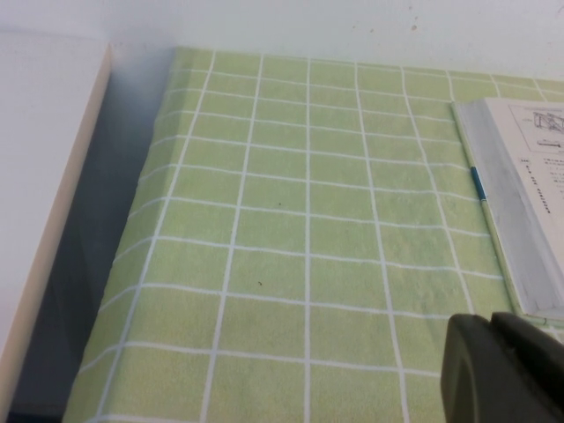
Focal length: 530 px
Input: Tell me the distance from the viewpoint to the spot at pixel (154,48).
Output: roughly 55.6cm
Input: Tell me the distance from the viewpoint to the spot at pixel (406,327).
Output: roughly 31.1cm
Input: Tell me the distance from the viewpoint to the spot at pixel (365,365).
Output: roughly 28.8cm
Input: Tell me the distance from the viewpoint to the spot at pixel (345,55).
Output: roughly 56.5cm
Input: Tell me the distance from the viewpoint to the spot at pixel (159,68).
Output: roughly 57.1cm
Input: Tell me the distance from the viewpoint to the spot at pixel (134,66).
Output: roughly 56.9cm
